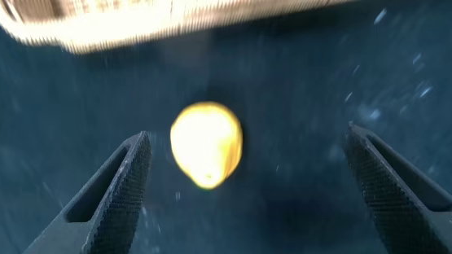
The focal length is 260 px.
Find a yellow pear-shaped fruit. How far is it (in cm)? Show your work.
Location: (206, 129)
Opposite edges: (179, 113), (235, 169)
Size in pixels = √((235 − 179)² + (169 − 113)²) = 79 px
True size ≈ 7.0 cm
Distance from the camera = focal length × true size / size in pixels = 260 × 7.0 / 79 = 23.0 cm
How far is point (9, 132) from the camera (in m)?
0.282
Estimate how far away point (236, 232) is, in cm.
30.6
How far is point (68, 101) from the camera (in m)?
0.274
